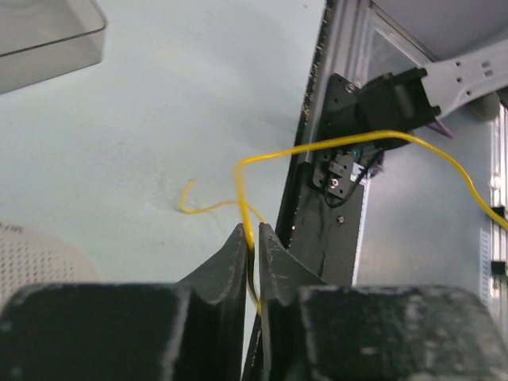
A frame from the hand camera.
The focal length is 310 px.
the white perforated plastic spool @ (34,257) less than 300 millimetres from the end effector fingertips
A: No
B: Yes
B
